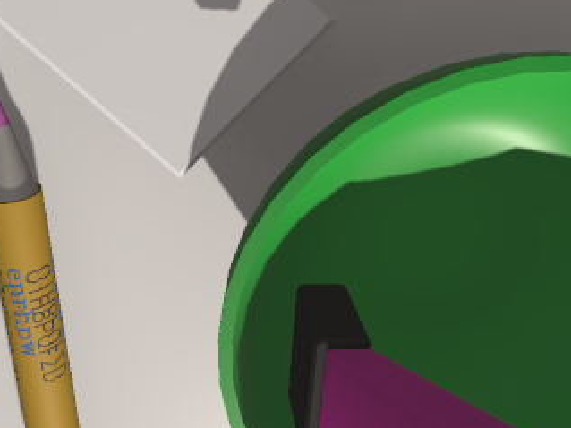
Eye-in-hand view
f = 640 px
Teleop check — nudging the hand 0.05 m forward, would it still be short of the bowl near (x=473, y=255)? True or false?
True
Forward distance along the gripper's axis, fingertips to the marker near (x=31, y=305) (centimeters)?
5.3 cm
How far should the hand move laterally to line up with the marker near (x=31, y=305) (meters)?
Left 0.029 m
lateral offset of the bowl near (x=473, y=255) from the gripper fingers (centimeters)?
Right 9.2 cm
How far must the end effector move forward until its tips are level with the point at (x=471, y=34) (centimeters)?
6.7 cm
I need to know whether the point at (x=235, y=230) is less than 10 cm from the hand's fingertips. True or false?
True
